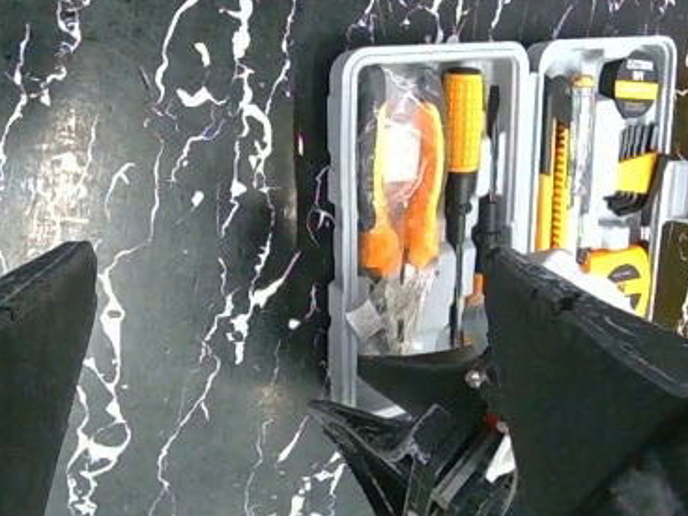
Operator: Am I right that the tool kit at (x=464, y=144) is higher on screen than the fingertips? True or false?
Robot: True.
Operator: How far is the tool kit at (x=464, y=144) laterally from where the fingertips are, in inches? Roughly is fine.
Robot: 4 right
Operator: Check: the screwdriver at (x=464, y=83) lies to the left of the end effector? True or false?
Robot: False.
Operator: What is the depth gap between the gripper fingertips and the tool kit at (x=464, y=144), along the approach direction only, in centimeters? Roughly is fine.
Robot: 18
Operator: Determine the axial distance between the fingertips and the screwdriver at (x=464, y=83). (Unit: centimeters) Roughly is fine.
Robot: 20
